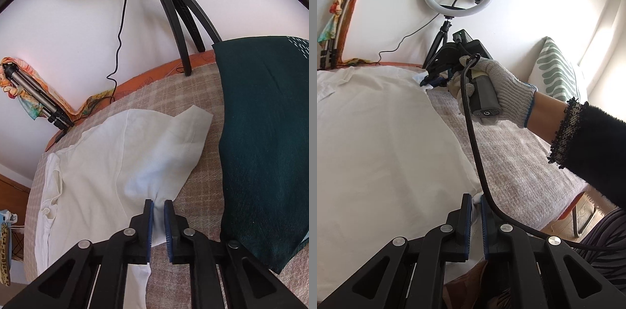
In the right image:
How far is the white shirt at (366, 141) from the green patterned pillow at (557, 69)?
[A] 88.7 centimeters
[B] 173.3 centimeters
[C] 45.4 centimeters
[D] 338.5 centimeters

A

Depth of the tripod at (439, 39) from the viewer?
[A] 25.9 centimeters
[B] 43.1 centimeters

B

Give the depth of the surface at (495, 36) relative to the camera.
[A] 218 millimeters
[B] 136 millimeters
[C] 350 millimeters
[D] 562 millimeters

D

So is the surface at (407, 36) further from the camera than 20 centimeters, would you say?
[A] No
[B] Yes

B

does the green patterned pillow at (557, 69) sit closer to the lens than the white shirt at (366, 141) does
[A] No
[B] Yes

A

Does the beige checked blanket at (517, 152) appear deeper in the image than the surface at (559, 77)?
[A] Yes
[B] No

B

